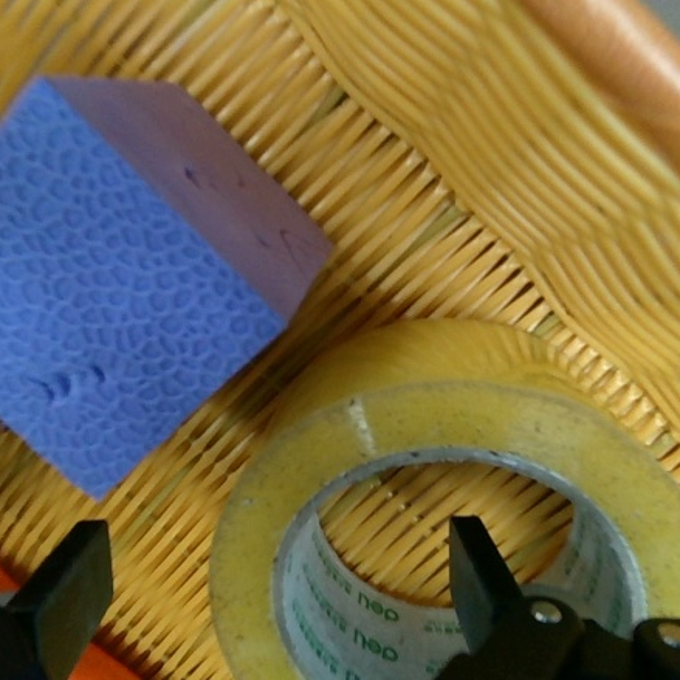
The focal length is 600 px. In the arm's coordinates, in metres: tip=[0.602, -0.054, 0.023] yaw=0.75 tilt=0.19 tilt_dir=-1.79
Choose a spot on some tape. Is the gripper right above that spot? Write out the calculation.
Tape: at (415, 392)
Going straight down, the gripper lands at: (281, 528)
Error right in the picture ~ 0.034 m
Error up in the picture ~ 0.051 m
Picture right, in the arm's axes = (cos(yaw), sin(yaw)) = (cos(0.75), sin(0.75)) = (0.732, 0.682)
Picture up, in the arm's axes = (-sin(yaw), cos(yaw)) = (-0.682, 0.732)
Move = error right * picture right + error up * picture up = 0.034 * (0.732, 0.682) + 0.051 * (-0.682, 0.732) = (-0.010, 0.061) m
New position = tip + move = (0.602, -0.054) + (-0.010, 0.061) = (0.592, 0.007) m
Length of the move = sqrt((-0.010)**2 + 0.061**2) = 0.062 m
Lined up (within 0.02 m)? 0.062 >= 0.02, so no
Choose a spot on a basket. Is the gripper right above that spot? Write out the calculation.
Basket: at (505, 146)
Going straight down, the gripper lands at: (281, 528)
Error right in the picture ~ 0.052 m
Error up in the picture ~ 0.099 m
Picture right, in the arm's axes = (cos(yaw), sin(yaw)) = (cos(0.75), sin(0.75)) = (0.732, 0.682)
Picture up, in the arm's axes = (-sin(yaw), cos(yaw)) = (-0.682, 0.732)
Move = error right * picture right + error up * picture up = 0.052 * (0.732, 0.682) + 0.099 * (-0.682, 0.732) = (-0.029, 0.108) m
New position = tip + move = (0.602, -0.054) + (-0.029, 0.108) = (0.573, 0.054) m
Length of the move = sqrt((-0.029)**2 + 0.108**2) = 0.112 m
Lined up (within 0.02 m)? 0.112 >= 0.02, so no
